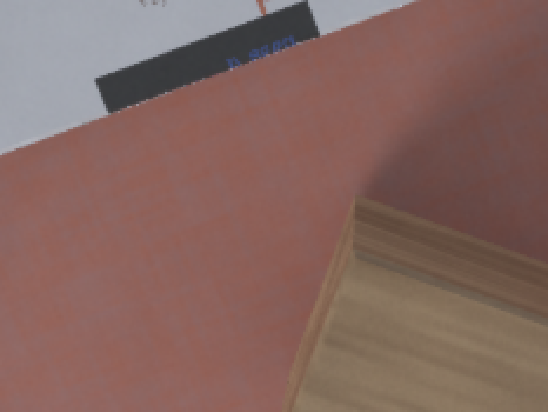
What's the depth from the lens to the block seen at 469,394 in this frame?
roughly 7.7 in
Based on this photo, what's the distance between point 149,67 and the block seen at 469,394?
roughly 3.1 in
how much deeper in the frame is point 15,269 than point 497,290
roughly 2.5 in
